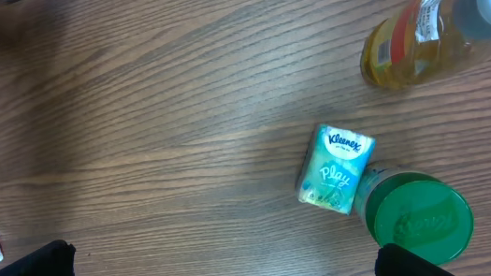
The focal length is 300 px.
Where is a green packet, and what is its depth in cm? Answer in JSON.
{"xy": [339, 151], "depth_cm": 26.9}
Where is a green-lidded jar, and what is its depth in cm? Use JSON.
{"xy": [414, 212], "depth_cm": 21.3}
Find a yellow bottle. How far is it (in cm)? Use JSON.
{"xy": [455, 21], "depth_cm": 14.5}
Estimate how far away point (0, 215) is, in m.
0.374
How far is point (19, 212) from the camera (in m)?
0.369
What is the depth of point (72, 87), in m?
0.336
